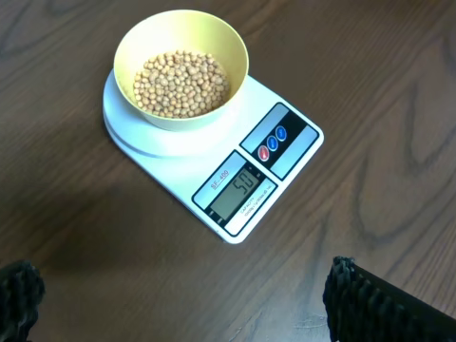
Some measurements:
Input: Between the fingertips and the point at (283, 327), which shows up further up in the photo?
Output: The fingertips are further up in the photo.
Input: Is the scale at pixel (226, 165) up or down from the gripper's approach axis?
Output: In gripper coordinates, pointing straight at the scale at pixel (226, 165) requires the gripper to move down.
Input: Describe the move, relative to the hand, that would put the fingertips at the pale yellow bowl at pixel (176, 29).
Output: 0.009 metres to the left, 0.064 metres up and 0.262 metres forward from the fingertips.
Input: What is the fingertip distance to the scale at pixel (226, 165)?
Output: It measures 0.212 metres.
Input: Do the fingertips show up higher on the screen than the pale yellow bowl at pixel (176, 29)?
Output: No.
